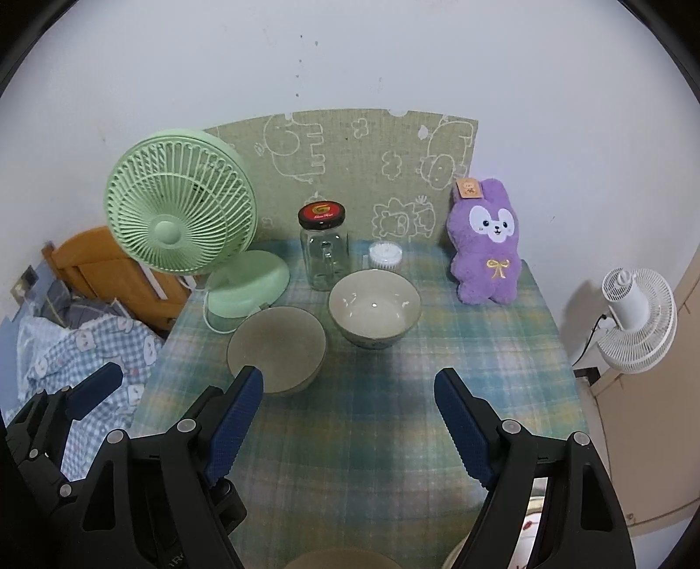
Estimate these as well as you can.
the surface at (519, 433) depth value	64 mm.
camera proximity the surface at (261, 351) vs the surface at (579, 313)	The surface at (261, 351).
depth at the surface at (238, 170)	252 mm.
distance the surface at (579, 313) to the surface at (388, 530)	856 mm.
depth separation the surface at (388, 530) to the surface at (499, 103)	93 mm.
point-to-point distance the surface at (238, 170)–the surface at (499, 103)	423 mm.
3D distance between the surface at (261, 351) and the surface at (519, 433)	333 mm.
